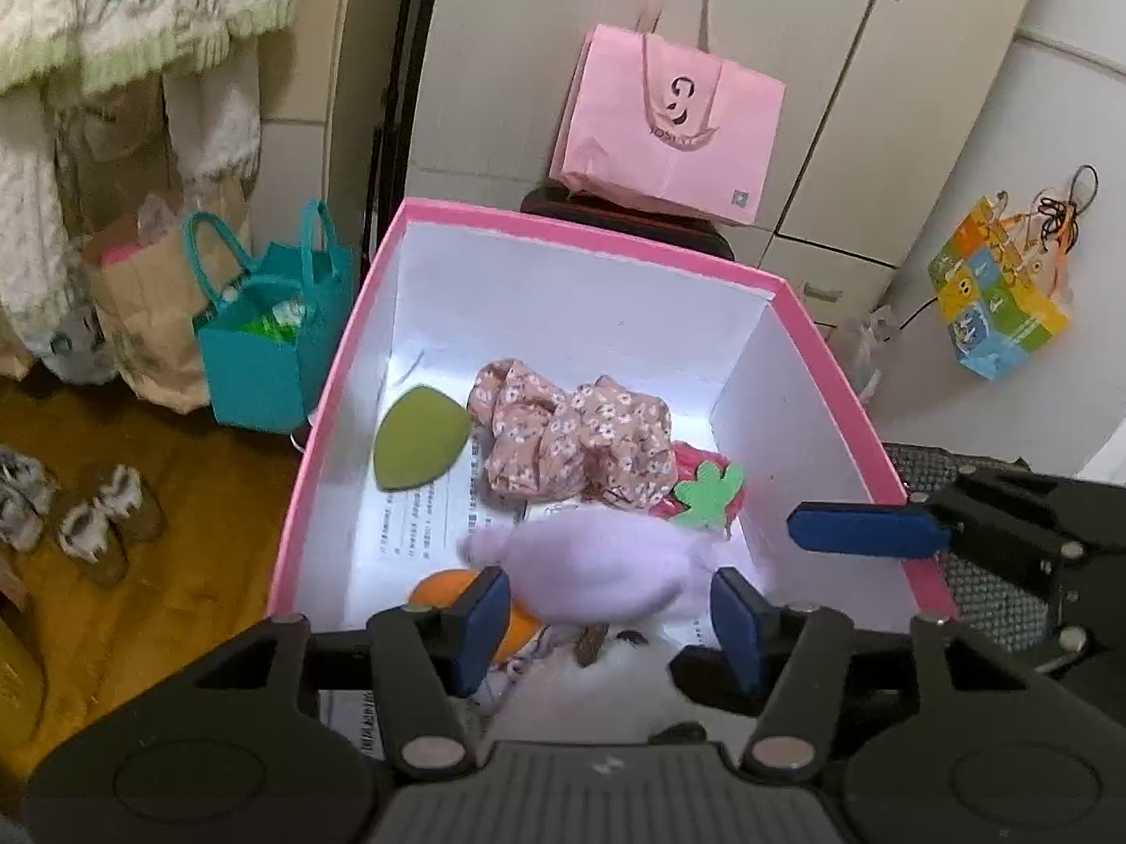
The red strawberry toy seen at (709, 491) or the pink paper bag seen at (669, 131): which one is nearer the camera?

the red strawberry toy

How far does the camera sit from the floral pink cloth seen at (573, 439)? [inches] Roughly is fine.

9 inches

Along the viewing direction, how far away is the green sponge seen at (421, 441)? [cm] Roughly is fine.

26 centimeters

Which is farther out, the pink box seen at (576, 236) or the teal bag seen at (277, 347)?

the teal bag

